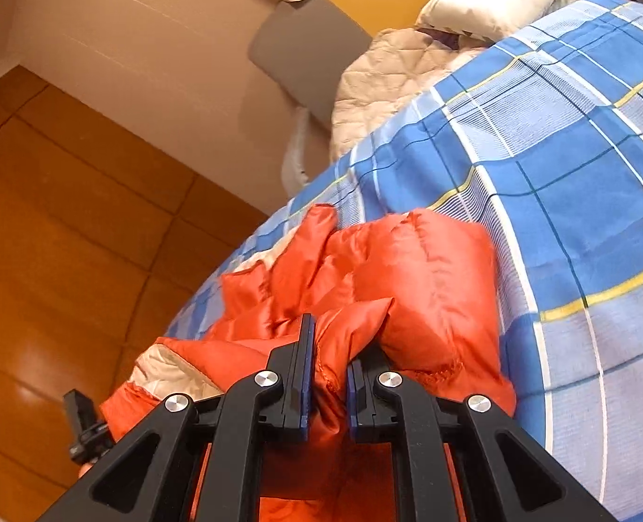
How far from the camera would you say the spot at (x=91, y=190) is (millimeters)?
I'd say 1133 millimeters.
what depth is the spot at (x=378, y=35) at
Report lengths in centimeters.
I'd say 72.0 centimeters.
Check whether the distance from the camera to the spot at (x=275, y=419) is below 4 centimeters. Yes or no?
No.
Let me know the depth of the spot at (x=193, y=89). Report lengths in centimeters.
122.7 centimeters.
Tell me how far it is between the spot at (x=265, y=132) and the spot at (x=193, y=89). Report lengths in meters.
It comes to 0.482 meters.
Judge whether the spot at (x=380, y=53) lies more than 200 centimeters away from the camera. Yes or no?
No.
